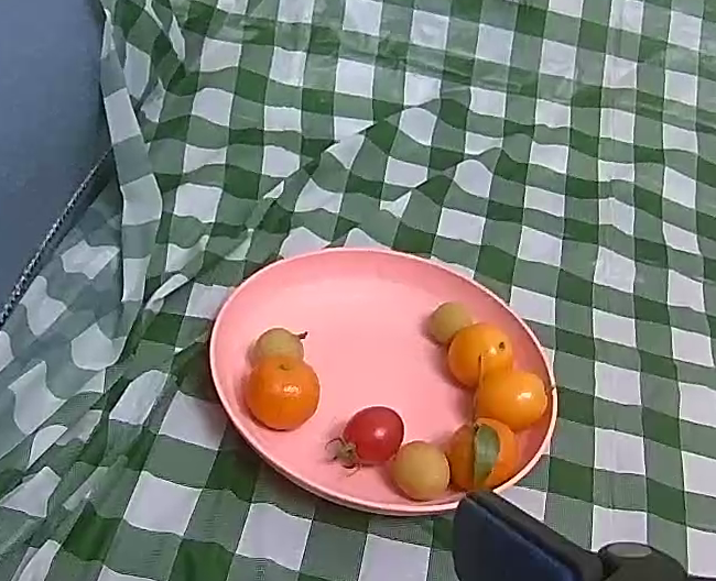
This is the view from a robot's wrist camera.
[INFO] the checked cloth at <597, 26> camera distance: 72.4cm
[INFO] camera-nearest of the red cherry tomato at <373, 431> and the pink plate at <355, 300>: the red cherry tomato
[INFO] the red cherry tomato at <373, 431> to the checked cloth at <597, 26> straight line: 49.4cm
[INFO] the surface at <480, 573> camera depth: 13.4cm
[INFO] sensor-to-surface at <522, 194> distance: 64.7cm
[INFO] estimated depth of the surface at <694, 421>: 49.9cm
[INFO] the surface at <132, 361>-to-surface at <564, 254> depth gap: 16.0cm
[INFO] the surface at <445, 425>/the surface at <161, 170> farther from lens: the surface at <161, 170>
